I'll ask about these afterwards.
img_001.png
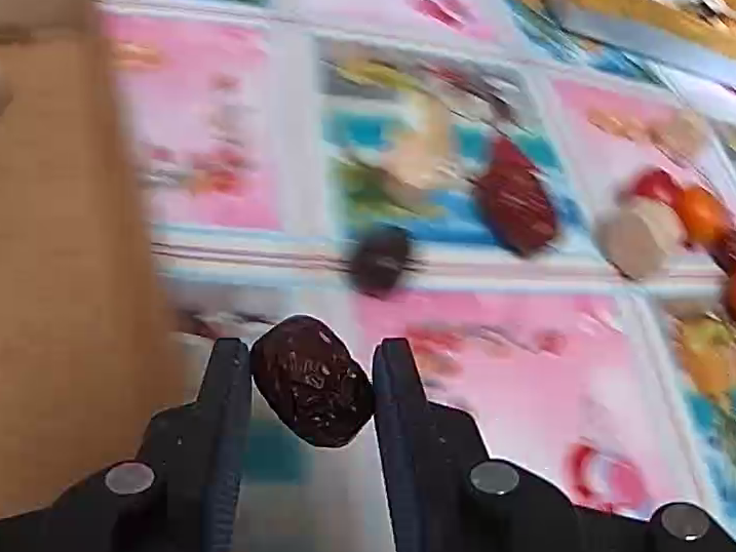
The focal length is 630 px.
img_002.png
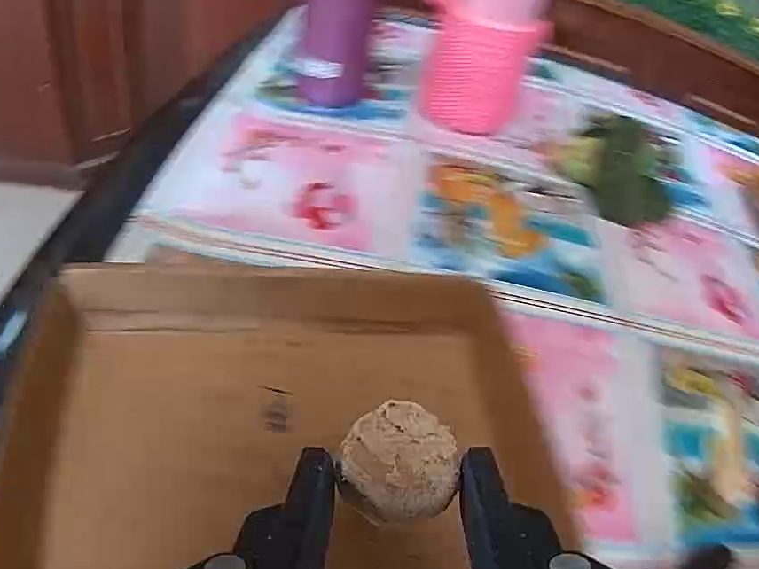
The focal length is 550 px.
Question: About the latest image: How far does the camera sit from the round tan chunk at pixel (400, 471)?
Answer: 114mm

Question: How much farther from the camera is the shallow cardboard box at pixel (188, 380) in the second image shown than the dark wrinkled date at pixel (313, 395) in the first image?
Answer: 110mm

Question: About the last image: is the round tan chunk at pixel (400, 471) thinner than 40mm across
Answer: yes

